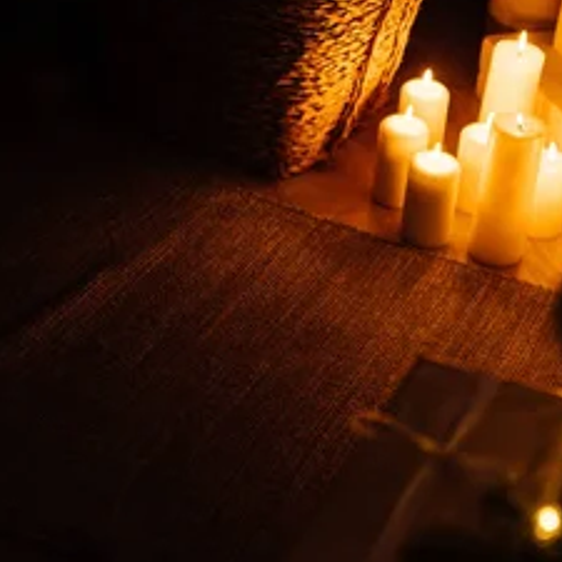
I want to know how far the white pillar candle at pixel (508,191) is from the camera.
2.52 meters
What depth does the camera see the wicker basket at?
2.50 meters
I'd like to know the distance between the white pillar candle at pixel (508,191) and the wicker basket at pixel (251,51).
0.34 meters
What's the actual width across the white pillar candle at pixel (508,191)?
0.06 meters
